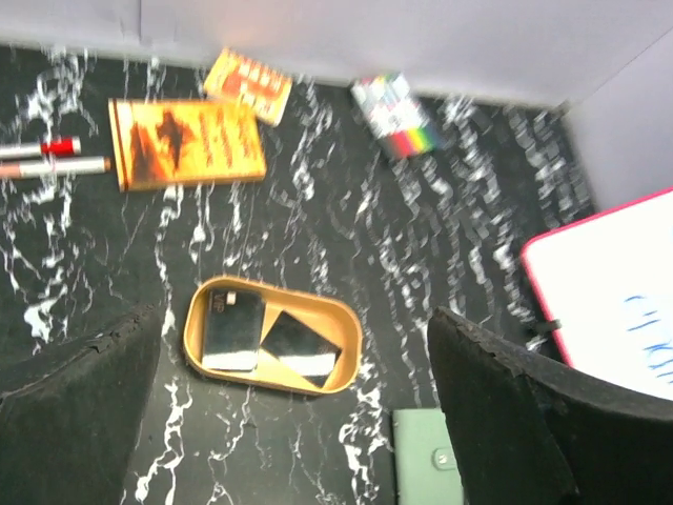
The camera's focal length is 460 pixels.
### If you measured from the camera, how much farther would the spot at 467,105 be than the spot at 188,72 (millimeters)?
186

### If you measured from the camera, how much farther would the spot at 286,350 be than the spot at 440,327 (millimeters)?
372

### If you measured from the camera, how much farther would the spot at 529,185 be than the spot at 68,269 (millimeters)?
319

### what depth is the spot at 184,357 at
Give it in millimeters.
469

